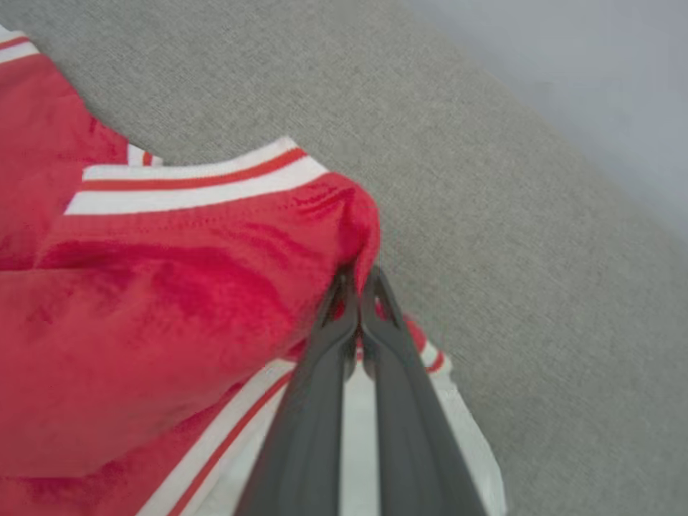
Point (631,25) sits 10 in from the camera.
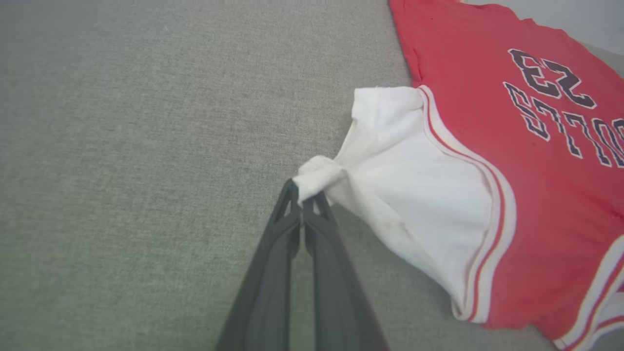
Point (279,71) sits 7 in from the camera.
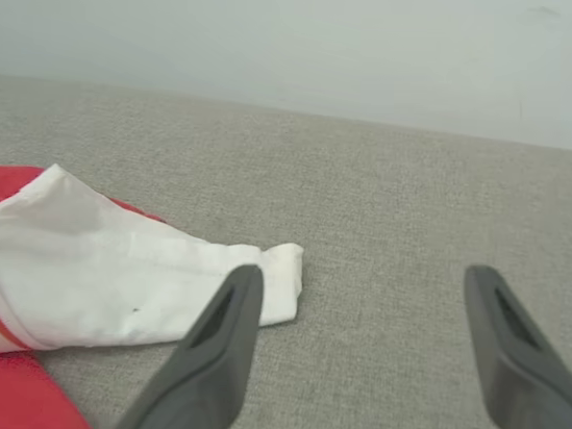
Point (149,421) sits 3 in from the camera.
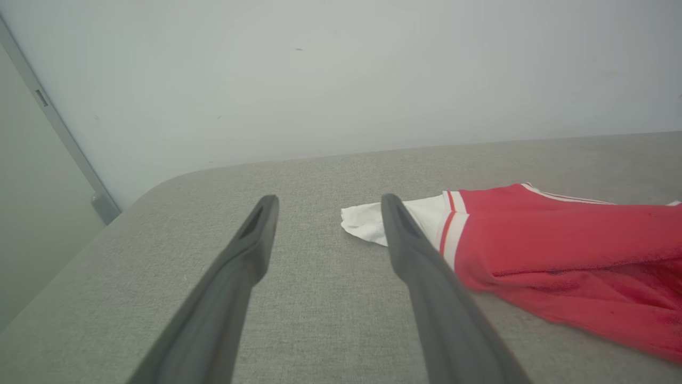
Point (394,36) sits 19 in from the camera.
